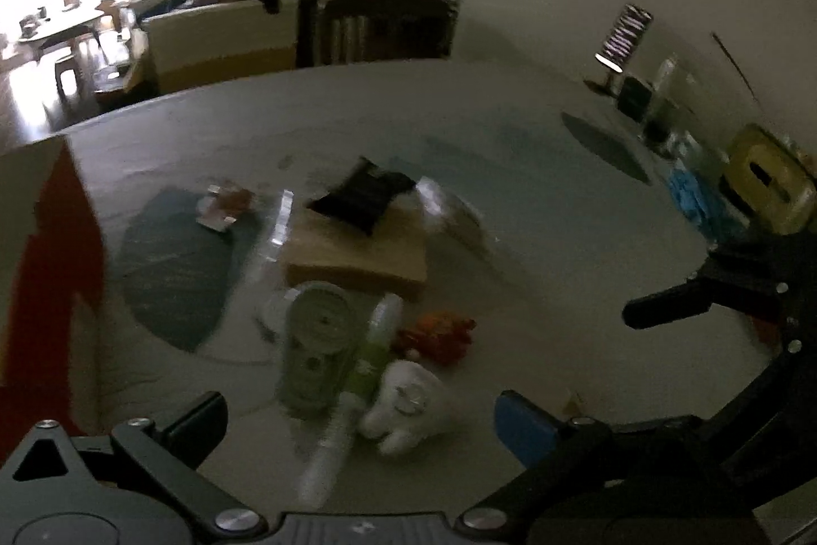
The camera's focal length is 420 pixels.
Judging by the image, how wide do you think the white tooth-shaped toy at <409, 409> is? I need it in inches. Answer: approx. 1.7 in
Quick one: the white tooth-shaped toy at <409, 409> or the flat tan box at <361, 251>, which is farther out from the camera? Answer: the flat tan box
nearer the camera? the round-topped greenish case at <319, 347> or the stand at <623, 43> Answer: the round-topped greenish case
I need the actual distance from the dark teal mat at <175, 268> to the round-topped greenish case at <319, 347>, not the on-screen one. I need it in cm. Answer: approx. 13.8 cm
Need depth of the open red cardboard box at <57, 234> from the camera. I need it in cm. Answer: approx. 20.4 cm
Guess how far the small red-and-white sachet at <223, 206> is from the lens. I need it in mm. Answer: approx. 320 mm
